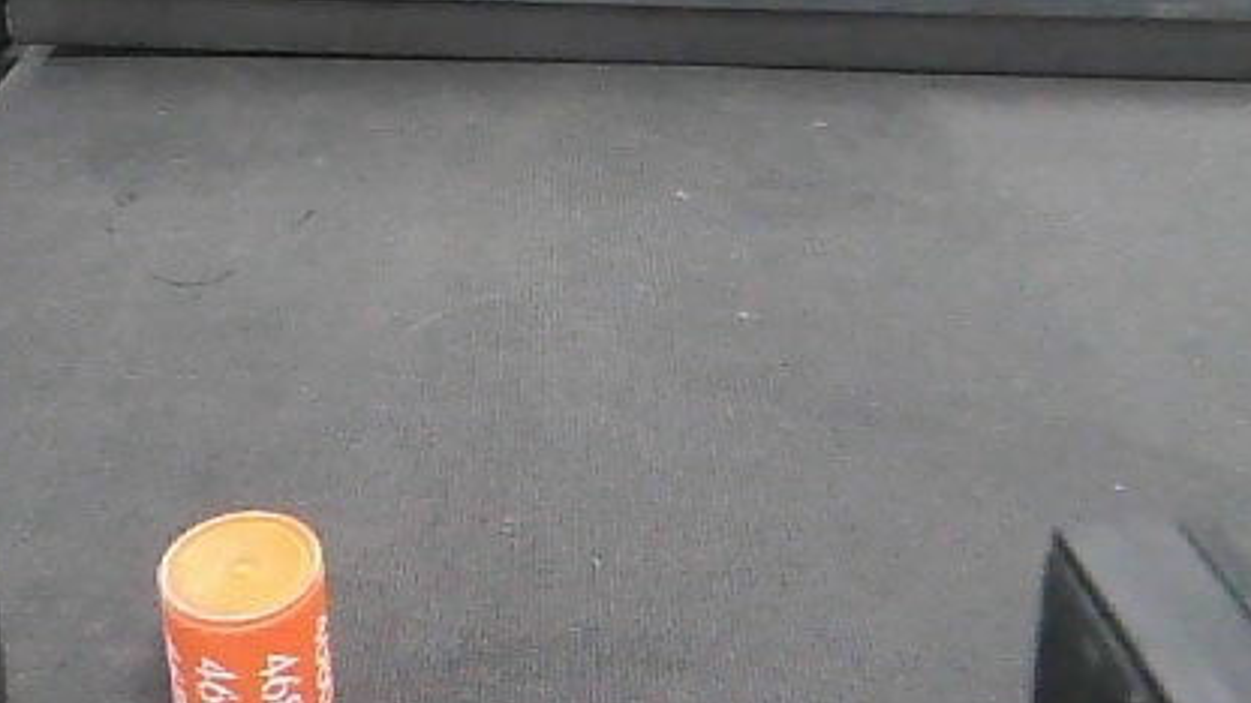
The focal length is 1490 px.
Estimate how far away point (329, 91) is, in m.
0.899
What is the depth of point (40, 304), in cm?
69.3
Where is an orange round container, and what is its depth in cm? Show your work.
Position in the image: (242, 581)
Endpoints: (172, 675), (327, 659)
Size in pixels = √((327 - 172)² + (675 - 659)²) = 156 px
Physical size ≈ 4.3 cm
Distance = focal length × physical size / size in pixels = 1490 × 4.3 / 156 = 41.1 cm
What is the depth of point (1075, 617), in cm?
9.9
